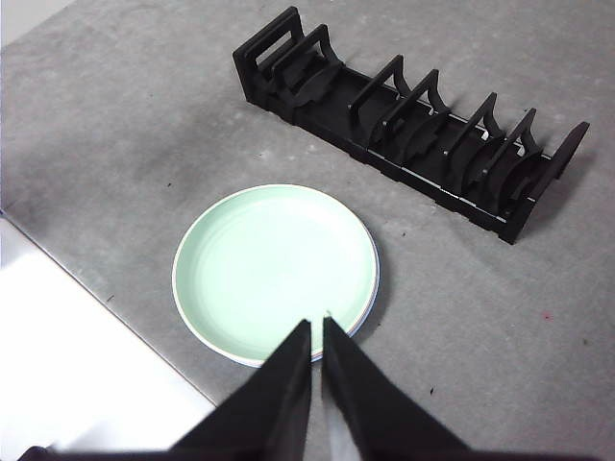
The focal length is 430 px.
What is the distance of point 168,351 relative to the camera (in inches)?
17.25

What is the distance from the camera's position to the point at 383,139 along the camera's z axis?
48.6 centimetres

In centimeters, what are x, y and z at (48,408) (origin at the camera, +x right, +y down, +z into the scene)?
(-25.9, 17.4, 42.1)

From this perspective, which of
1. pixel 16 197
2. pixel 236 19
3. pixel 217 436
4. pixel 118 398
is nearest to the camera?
pixel 217 436

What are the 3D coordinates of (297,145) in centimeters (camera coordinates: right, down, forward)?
(-2.3, -10.9, 56.4)

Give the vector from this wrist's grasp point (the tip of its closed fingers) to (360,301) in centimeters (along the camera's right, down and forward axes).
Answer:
(4.4, 4.1, 30.1)

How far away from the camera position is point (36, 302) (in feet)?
1.60

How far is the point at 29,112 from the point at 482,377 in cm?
71.6

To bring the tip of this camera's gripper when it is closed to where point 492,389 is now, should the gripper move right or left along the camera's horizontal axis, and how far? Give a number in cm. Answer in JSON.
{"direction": "right", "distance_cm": 15.5}

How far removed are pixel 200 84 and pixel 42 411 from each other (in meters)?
0.46

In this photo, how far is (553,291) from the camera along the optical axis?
0.42 metres

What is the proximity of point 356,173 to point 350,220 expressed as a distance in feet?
0.29

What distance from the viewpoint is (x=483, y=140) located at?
1.650 feet

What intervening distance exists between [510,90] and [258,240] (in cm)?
38.3

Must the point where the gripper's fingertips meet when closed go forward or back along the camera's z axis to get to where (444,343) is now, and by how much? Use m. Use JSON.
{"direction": "forward", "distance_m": 0.288}

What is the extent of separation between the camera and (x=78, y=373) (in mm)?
437

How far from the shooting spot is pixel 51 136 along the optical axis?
0.63 m

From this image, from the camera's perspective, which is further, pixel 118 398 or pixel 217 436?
pixel 118 398

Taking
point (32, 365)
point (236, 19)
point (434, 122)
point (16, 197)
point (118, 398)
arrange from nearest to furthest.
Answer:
1. point (118, 398)
2. point (32, 365)
3. point (434, 122)
4. point (16, 197)
5. point (236, 19)

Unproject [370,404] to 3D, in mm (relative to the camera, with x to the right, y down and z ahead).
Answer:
(10, 31, 78)

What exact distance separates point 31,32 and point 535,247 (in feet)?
2.93

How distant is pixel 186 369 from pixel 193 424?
0.05m

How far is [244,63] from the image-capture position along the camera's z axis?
561mm

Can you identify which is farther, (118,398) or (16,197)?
(16,197)

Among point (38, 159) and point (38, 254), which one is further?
point (38, 159)

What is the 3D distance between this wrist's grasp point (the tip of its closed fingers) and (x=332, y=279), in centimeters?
32.8

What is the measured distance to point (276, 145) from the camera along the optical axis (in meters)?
0.57
